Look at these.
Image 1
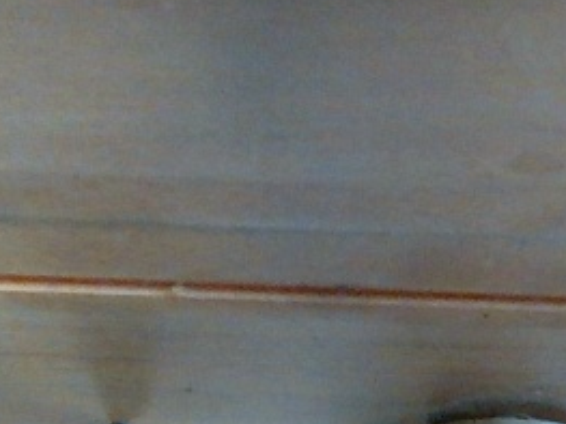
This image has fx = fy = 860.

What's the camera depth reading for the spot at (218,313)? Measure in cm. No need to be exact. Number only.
7

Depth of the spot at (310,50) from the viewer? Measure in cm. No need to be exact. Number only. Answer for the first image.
5

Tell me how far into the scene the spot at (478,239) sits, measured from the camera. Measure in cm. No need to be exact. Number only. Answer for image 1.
6

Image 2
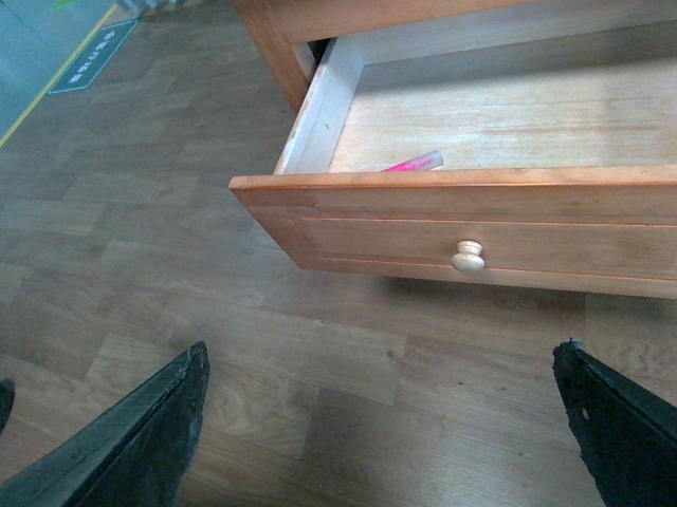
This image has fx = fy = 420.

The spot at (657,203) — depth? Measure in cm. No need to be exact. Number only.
24

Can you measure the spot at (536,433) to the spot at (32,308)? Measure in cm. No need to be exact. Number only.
113

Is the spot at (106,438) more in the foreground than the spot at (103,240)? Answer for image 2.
yes

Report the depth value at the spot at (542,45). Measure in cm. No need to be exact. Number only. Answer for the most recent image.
45

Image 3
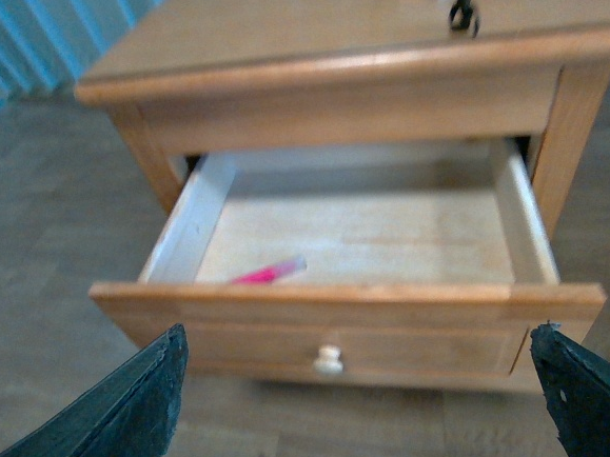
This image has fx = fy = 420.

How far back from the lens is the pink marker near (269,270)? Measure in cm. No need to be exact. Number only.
45

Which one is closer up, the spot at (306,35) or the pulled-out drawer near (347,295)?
pulled-out drawer near (347,295)

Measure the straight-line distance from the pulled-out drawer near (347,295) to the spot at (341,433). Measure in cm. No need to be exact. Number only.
42

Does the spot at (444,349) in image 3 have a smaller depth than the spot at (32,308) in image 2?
yes

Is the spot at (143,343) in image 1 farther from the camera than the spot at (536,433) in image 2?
no

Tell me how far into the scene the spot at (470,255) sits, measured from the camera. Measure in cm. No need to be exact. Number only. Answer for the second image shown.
32

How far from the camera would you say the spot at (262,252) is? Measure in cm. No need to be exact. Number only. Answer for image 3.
48

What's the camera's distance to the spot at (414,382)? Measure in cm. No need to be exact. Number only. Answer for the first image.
8

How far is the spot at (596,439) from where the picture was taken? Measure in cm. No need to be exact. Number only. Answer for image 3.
7

